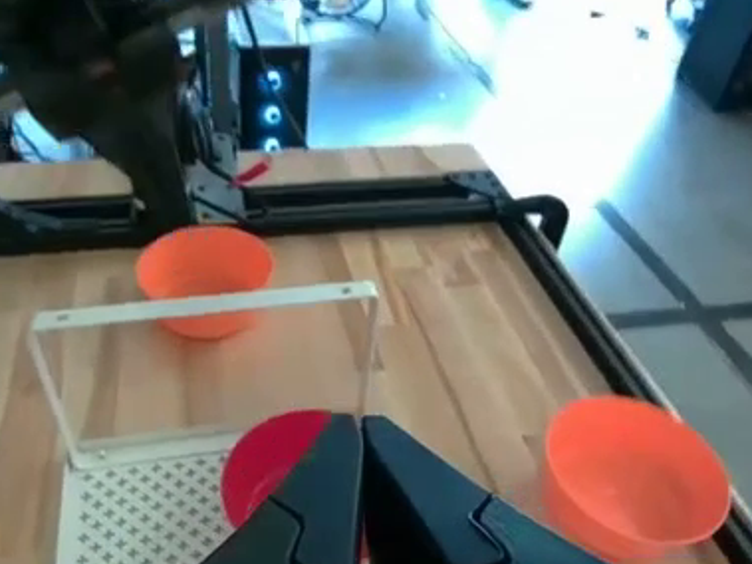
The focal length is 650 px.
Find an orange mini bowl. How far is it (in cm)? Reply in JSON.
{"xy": [635, 481], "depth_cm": 46.9}
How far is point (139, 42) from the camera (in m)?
0.277
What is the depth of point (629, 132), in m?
2.917
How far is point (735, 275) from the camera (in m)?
2.153
